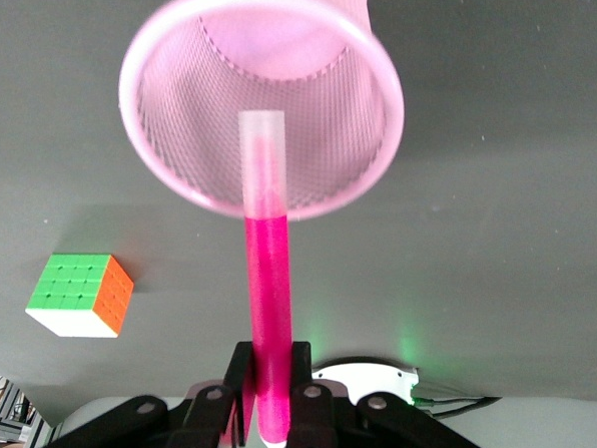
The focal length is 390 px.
the point at <566, 34> depth estimate (m) = 0.196
the point at <68, 123> depth estimate (m) = 0.247
the point at <140, 284> depth estimate (m) = 0.415
the point at <64, 79> depth estimate (m) = 0.223
the point at <593, 437> depth estimate (m) = 0.730
the point at <139, 13> depth estimate (m) = 0.193
